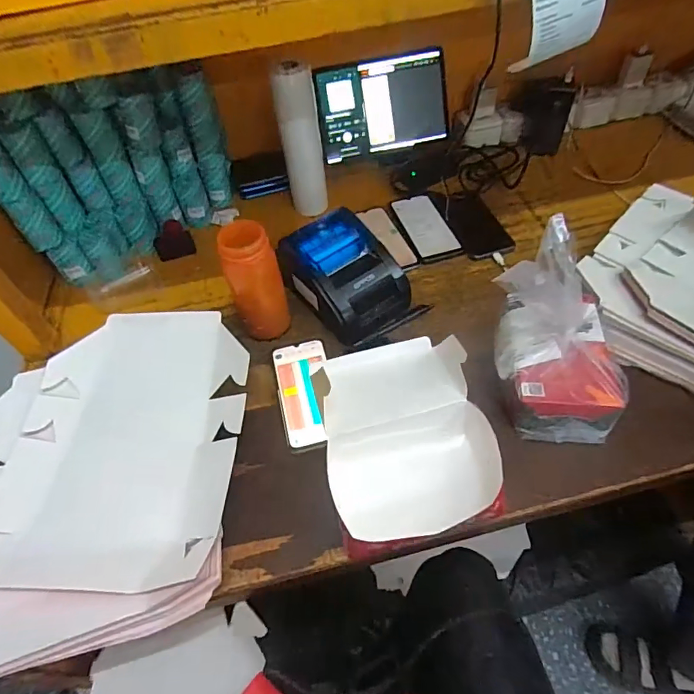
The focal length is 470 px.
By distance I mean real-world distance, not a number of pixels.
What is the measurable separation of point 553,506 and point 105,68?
64.9 cm

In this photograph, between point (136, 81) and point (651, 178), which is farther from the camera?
point (651, 178)

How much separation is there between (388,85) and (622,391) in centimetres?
69.5

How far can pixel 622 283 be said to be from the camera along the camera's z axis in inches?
25.67

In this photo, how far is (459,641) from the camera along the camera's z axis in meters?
0.552

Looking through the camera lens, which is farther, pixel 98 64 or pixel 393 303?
pixel 393 303

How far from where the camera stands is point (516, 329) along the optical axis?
59.5 cm

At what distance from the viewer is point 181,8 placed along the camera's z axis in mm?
426

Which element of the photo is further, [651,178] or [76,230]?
[651,178]

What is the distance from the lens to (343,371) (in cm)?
61.3

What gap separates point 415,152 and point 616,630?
3.715 ft

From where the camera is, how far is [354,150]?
36.16 inches

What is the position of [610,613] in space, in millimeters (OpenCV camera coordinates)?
(605, 612, 1075)

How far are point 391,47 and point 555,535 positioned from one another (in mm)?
1073

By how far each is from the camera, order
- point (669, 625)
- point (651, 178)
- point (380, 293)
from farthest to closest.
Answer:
point (669, 625) → point (651, 178) → point (380, 293)

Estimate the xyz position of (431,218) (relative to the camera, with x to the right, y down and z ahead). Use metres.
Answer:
(0.148, -0.226, 0.822)

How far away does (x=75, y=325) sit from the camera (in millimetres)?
736

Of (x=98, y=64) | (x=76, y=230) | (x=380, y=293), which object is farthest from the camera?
(x=76, y=230)

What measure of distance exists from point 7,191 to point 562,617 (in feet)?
4.595

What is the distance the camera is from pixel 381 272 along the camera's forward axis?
67.2cm

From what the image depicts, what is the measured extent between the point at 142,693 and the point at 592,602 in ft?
3.278

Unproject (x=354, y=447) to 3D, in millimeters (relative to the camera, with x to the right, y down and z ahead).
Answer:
(8, 111, 519)

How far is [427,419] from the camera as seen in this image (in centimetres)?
54.0
